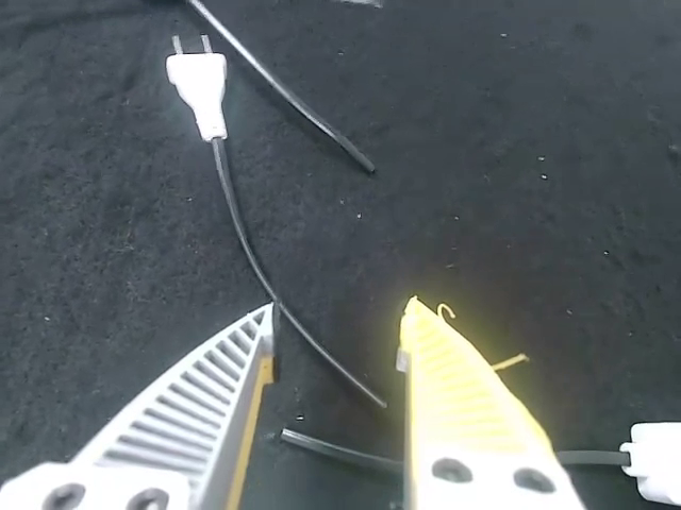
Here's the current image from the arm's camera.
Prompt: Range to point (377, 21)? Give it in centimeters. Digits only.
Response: 25.0

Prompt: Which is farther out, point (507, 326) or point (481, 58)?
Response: point (481, 58)

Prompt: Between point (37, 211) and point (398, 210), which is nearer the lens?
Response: point (37, 211)

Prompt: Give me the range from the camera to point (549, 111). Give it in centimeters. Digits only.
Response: 24.7

